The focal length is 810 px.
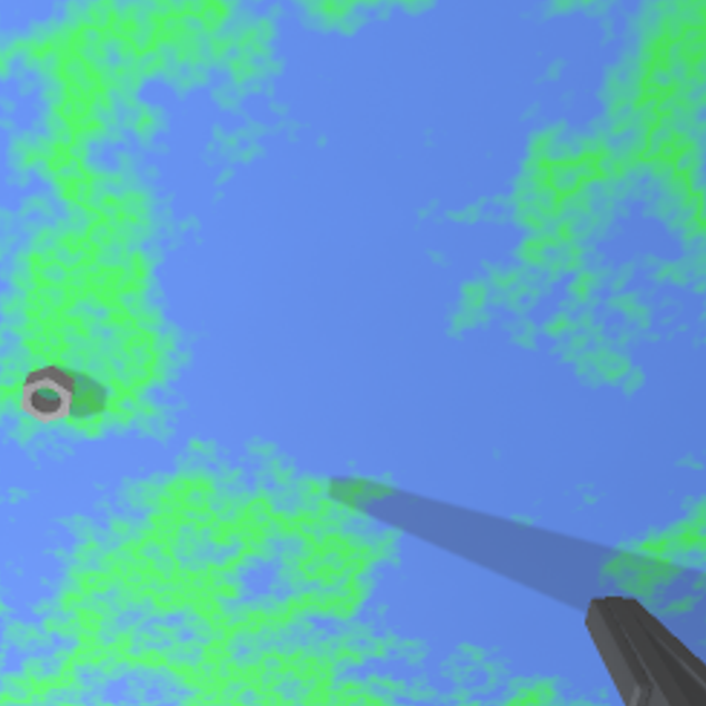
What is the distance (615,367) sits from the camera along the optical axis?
18.0cm

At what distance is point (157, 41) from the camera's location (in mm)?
130

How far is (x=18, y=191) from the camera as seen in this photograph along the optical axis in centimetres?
13.9

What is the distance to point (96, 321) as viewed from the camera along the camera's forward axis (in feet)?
0.511

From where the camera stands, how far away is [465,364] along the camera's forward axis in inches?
6.88

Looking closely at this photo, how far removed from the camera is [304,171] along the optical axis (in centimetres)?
14.7

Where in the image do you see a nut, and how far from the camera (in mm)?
(44, 404), 161 mm

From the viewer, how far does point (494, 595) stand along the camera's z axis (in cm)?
21.0
